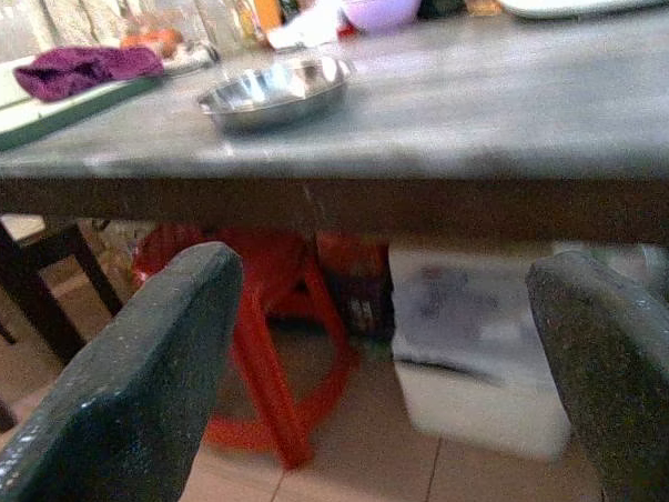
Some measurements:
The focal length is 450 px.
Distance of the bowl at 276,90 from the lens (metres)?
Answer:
0.474 m from the camera.
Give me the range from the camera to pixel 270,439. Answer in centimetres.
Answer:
It's 87.5 cm away.
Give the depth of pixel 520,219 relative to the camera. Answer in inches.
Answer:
Close to 12.6 in.
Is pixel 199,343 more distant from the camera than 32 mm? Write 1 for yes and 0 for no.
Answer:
1
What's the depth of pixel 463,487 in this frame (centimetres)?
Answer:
Looks like 82.6 cm.
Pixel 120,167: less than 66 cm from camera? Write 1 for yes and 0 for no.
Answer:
1
